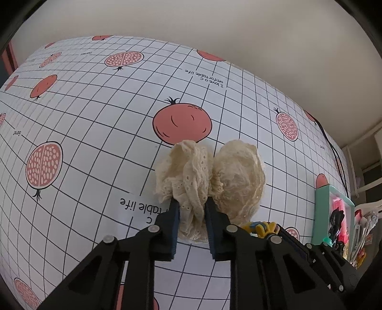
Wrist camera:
Question: Work out how far the pomegranate-print tabletop near x=90, y=114 is from the camera's viewpoint. Report lengths in centimetres. Number only.
Answer: 13.9

Question: Depth of the spot at pixel x=78, y=224 from the viewer in centimetres? Number only.
Answer: 9.8

Question: distance from the pomegranate-print tabletop near x=90, y=114 to the spot at pixel x=135, y=56 in centimetres? Number only.
Answer: 14.5

